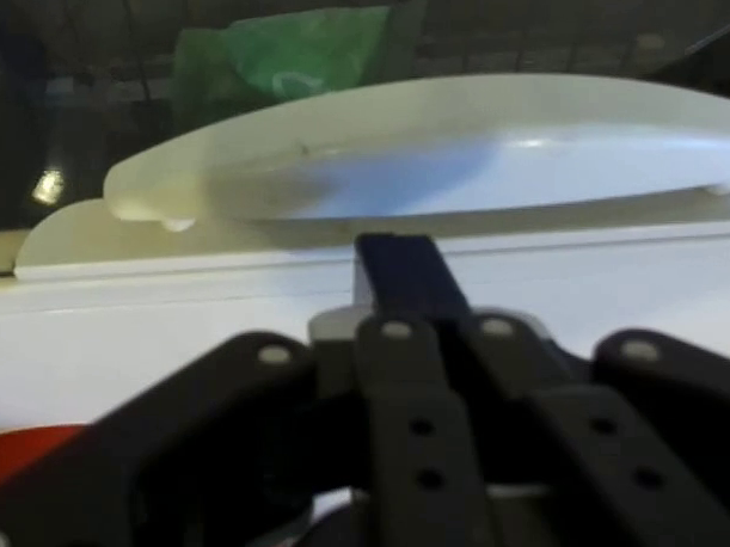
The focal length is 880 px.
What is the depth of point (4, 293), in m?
0.196
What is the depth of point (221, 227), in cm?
19.4
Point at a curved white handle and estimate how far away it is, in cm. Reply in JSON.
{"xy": [488, 141], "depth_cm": 16.8}
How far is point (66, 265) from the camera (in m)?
0.191
